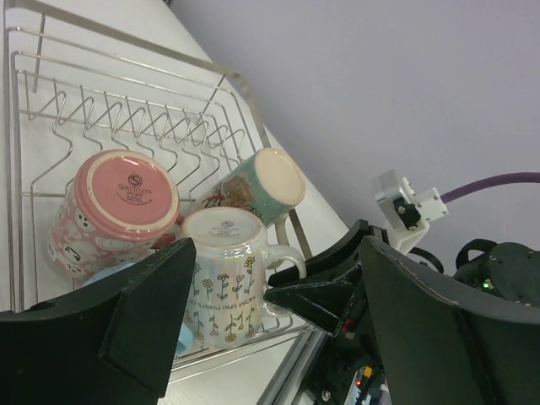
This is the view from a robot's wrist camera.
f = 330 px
(1) Is the pink cup narrow enough to fit between fingers with a 10 centimeters opening?
Solution: Yes.
(2) Up or down in the image: which way must the pink cup move to reach the mug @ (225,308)?
Solution: Down.
(3) The mug is the target. Which way does the pink cup have to move in the image to reach it, right or left?
Solution: Right.
